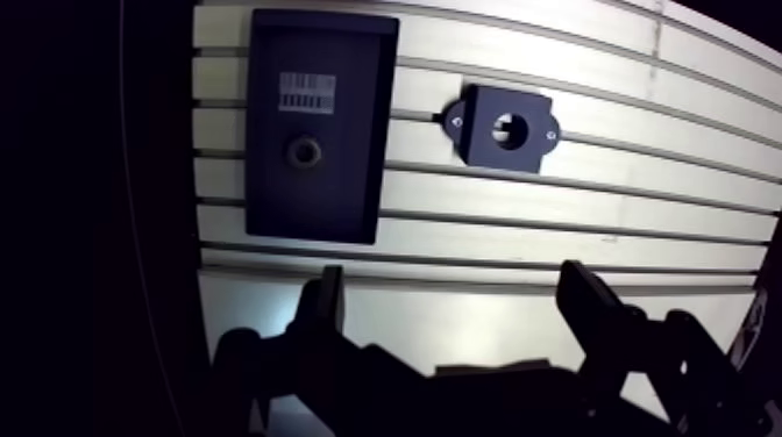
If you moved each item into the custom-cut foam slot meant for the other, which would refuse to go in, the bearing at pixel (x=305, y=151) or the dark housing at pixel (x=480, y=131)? the dark housing
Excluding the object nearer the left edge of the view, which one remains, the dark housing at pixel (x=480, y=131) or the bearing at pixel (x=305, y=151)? the dark housing
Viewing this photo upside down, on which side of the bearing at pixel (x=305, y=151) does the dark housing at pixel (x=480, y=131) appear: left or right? left
